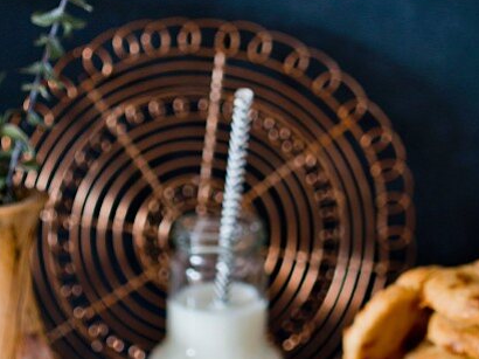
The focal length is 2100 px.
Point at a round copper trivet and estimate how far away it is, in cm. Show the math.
Location: (158, 180)
Edge pixels: (35, 266), (389, 126)
Apparent size = √((389 − 35)² + (266 − 126)²) = 381 px
Physical size ≈ 19.1 cm
Distance from the camera = focal length × physical size / apparent size = 2100 × 19.1 / 381 = 105.3 cm
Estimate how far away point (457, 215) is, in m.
1.07
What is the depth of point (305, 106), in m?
1.04
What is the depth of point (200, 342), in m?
0.97
